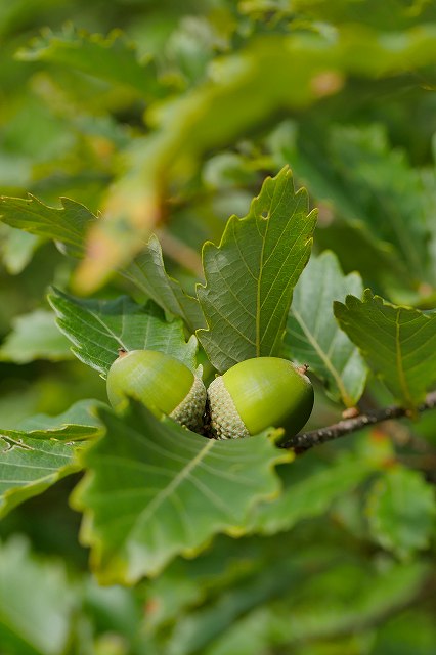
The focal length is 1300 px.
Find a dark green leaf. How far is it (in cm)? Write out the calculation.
Pixel: (165, 491)
Edge pixels: (83, 524), (284, 452)
Size in the image = √((284 − 83)² + (524 − 452)²) = 214 px
Real size ≈ 4.2 cm
Distance from the camera = focal length × real size / size in the image = 1300 × 4.2 / 214 = 25.5 cm
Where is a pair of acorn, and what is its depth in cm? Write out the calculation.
Pixel: (224, 395)
Edge pixels: (107, 381), (312, 405)
Size in the image = √((312 − 107)² + (405 − 381)²) = 206 px
Real size ≈ 4.6 cm
Distance from the camera = focal length × real size / size in the image = 1300 × 4.6 / 206 = 29.0 cm
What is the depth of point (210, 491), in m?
0.260
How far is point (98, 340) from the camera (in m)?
0.322
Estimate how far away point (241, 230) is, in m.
0.301
